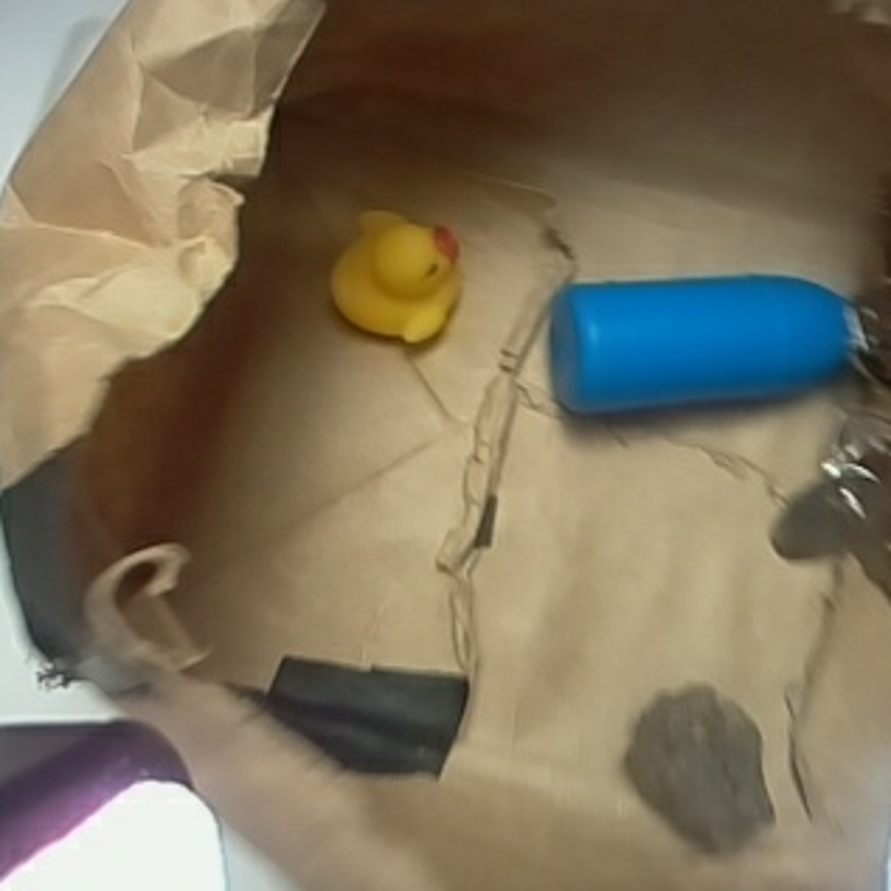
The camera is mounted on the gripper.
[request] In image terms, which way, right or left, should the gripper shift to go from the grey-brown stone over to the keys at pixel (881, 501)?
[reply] right
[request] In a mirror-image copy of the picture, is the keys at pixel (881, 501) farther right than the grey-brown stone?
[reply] no
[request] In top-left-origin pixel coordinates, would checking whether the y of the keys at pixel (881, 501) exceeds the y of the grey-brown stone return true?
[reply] no
